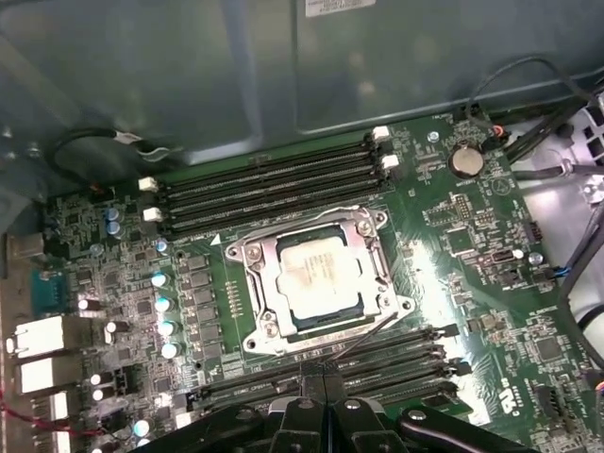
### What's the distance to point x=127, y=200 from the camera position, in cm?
Estimated at 23.8 cm.

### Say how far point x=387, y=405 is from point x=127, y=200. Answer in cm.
~19.8 cm

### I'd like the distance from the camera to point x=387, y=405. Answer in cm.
Depth: 20.4 cm.

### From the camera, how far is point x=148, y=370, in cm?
Its depth is about 21.2 cm.

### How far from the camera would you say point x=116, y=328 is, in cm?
Looks like 20.8 cm.

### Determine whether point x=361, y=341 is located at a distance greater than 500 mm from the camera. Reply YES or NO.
NO

